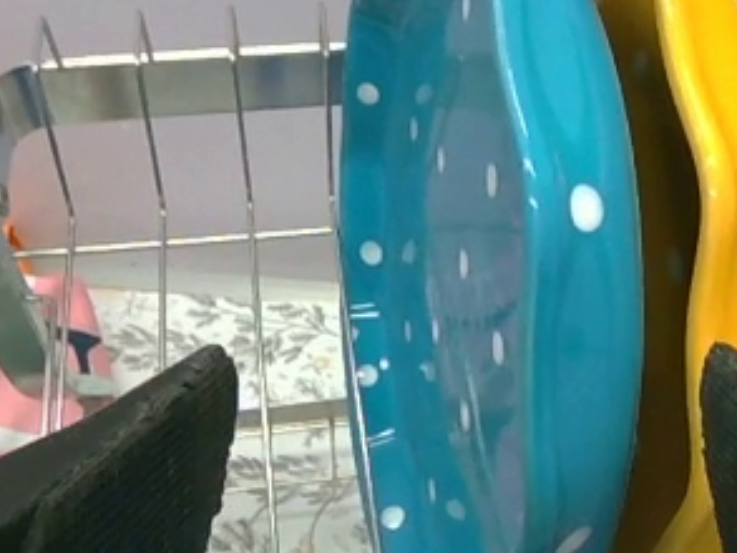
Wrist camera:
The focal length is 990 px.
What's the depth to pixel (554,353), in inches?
5.9 inches.
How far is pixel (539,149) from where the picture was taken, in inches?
6.0 inches.
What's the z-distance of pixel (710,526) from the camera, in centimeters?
17.0 centimeters.
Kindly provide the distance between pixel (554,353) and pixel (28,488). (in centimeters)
8.3 centimeters.
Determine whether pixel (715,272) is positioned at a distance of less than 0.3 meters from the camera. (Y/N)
Y.
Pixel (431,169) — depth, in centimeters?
27.3 centimeters.
